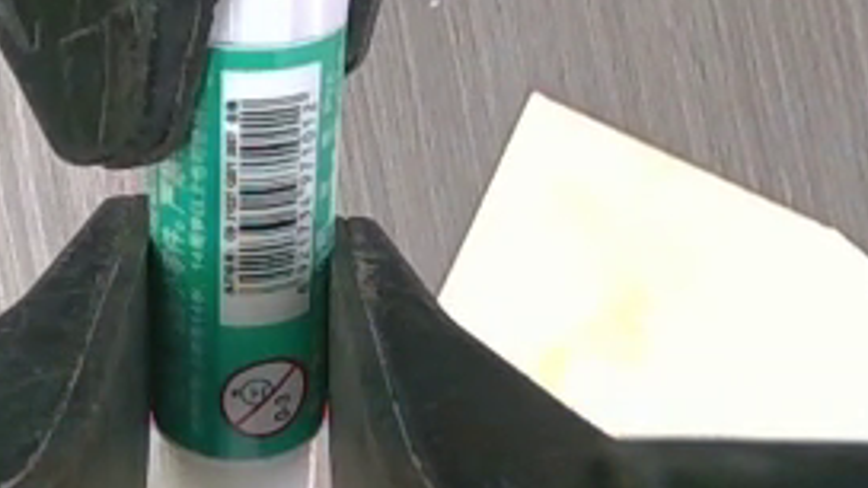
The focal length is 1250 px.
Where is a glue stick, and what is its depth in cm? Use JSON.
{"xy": [247, 196], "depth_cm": 11.9}
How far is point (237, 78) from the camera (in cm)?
11.4
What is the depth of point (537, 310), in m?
0.417
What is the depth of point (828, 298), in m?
0.419
